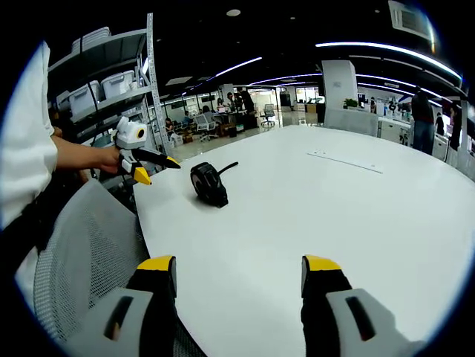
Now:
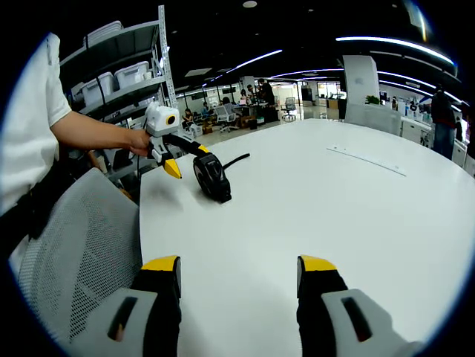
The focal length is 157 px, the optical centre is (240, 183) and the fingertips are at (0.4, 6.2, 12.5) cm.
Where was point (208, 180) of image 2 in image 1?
[207, 187]
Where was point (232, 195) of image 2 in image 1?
[228, 200]
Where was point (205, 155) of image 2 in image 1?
[203, 164]
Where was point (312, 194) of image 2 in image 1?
[300, 195]
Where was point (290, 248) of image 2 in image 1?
[286, 250]
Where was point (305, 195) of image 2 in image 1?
[293, 197]
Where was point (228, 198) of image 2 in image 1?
[226, 202]
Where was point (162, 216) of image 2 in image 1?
[165, 222]
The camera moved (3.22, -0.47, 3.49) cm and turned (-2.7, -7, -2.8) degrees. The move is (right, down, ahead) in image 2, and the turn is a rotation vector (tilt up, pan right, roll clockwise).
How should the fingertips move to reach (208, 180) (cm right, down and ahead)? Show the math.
Same point in image 1: (207, 187)
Lens distortion: small
With the camera's turn undone = (207, 187) rotated by (2.7, 7, 2.8) degrees = (227, 178)
Disparity in x = 227 - 208 = 19 px
Pixels from centre = 227 - 240 = -13 px
Depth = (focal length * move right - pixels from centre * move ahead) / disparity = (157 * 3.22 - (-13) * 3.49) / 19 = (505.54 - (-45.37)) / 19 = 550.91 / 19 = 29.0 cm
Right of the camera = (x - centre x) * depth / focal length = (208 - 240) * 29.0 / 157 = -5.9 cm
Down from the camera = (y - centre y) * depth / focal length = (180 - 183) * 29.0 / 157 = -0.6 cm
Offset = (right, down, depth) - fingertips = (-5.9, -0.6, 29.0) - (0.4, 6.2, 12.5) = (-6.3, -6.8, 16.5) cm
Between the fingers? no
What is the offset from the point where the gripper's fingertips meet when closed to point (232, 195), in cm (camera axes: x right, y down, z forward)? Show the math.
Same point in image 1: (228, 200)
Lens distortion: small
With the camera's turn undone = (228, 200) rotated by (2.7, 7, 2.8) degrees = (247, 192)
Disparity in x = 247 - 232 = 15 px
Pixels from centre = 247 - 240 = 7 px
Depth = (focal length * move right - pixels from centre * move ahead) / disparity = (157 * 3.22 - 7 * 3.49) / 15 = (505.54 - 24.43) / 15 = 481.11 / 15 = 32.1 cm
Right of the camera = (x - centre x) * depth / focal length = (232 - 240) * 32.1 / 157 = -1.6 cm
Down from the camera = (y - centre y) * depth / focal length = (195 - 183) * 32.1 / 157 = 2.5 cm
Offset = (right, down, depth) - fingertips = (-1.6, 2.5, 32.1) - (0.4, 6.2, 12.5) = (-2.0, -3.7, 19.6) cm
Between the fingers? no
